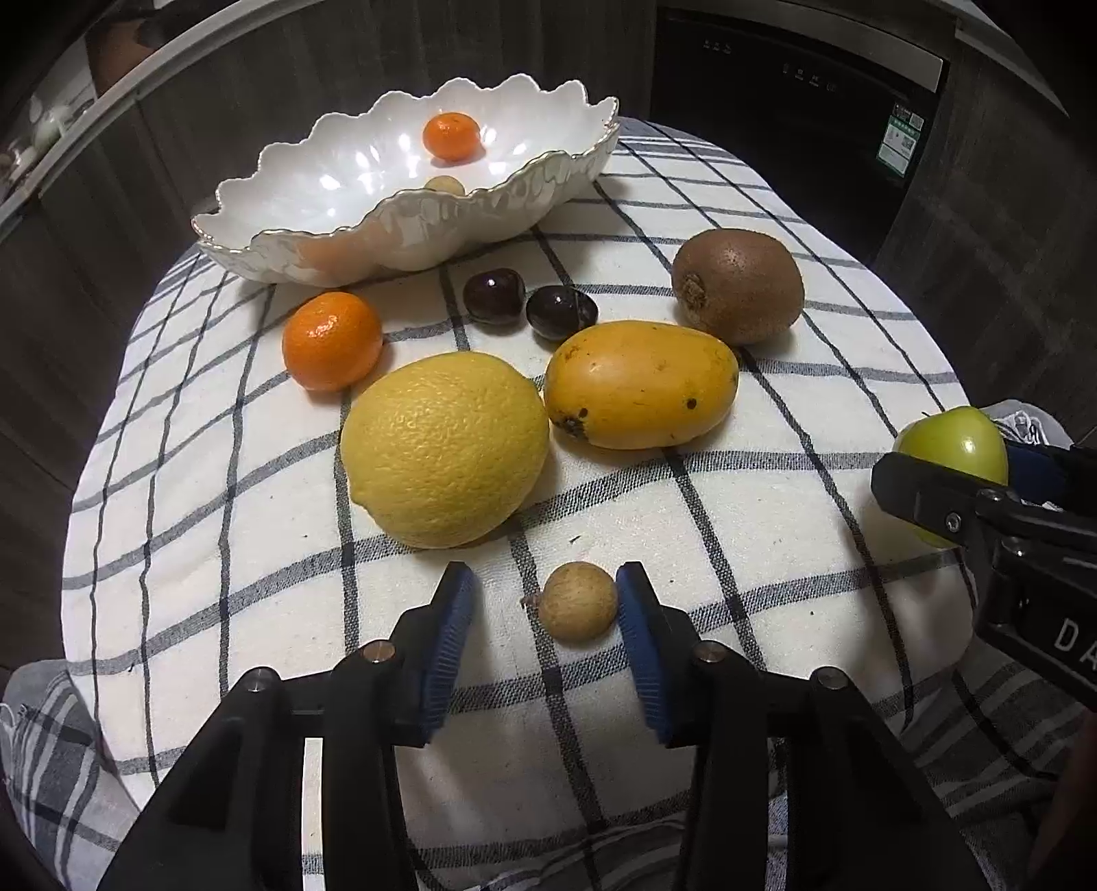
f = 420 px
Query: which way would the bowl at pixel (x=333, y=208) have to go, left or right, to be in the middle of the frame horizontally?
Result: right
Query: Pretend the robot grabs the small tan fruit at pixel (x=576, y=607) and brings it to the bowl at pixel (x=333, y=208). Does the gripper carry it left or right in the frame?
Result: left
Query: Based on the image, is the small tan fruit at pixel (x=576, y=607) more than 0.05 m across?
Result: no
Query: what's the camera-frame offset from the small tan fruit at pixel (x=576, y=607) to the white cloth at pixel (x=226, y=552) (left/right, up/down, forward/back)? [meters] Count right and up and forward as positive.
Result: (-0.139, 0.002, 0.027)
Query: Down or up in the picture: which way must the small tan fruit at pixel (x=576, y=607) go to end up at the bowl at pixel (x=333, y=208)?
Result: up
